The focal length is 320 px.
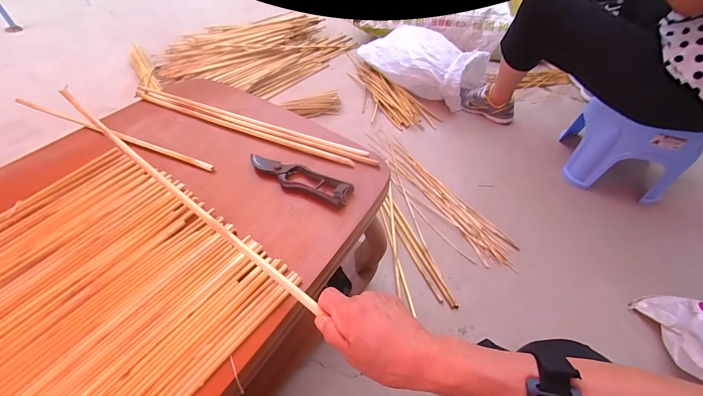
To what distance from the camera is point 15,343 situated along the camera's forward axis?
36.5 centimetres

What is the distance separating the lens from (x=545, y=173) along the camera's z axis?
1109 mm

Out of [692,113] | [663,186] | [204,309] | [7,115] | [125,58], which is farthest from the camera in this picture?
[125,58]

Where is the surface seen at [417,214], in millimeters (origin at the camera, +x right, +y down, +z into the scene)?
(199, 49, 970)

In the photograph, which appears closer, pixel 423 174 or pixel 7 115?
pixel 423 174

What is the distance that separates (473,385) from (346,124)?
3.625ft

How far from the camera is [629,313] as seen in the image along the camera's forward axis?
790 millimetres

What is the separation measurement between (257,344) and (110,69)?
185.5 cm

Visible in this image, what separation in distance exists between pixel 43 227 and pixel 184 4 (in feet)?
7.220

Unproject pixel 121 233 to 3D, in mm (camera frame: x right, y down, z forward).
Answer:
(-332, 51, 463)

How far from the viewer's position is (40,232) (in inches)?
18.11

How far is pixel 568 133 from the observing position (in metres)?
1.175

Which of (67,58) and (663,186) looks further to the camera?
(67,58)

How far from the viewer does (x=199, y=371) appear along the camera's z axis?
0.340 meters

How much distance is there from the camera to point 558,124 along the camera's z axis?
4.182ft

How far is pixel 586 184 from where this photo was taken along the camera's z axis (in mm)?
1004

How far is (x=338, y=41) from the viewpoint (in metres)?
1.761

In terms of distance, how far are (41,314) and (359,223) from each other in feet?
1.332

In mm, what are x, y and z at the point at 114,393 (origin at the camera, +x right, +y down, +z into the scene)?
(-243, 200, 329)

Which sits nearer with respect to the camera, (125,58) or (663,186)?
(663,186)

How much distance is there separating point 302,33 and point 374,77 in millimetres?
497

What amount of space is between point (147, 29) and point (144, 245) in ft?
6.573

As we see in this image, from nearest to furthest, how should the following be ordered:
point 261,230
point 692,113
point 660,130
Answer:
point 261,230
point 692,113
point 660,130
